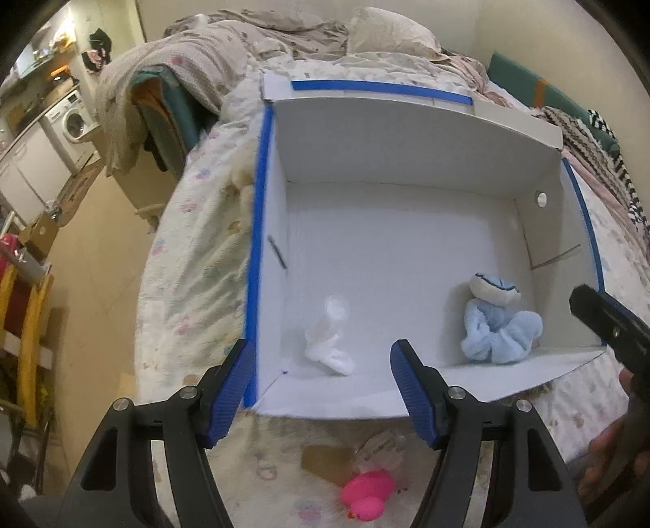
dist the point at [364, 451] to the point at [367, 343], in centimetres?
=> about 10.7 cm
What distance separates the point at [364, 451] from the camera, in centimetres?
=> about 18.6 cm
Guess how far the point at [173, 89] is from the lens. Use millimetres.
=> about 293 mm
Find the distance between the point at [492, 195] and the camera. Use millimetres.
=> about 274 mm
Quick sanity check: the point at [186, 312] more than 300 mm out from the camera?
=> no
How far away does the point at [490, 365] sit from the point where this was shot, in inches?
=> about 7.8 in
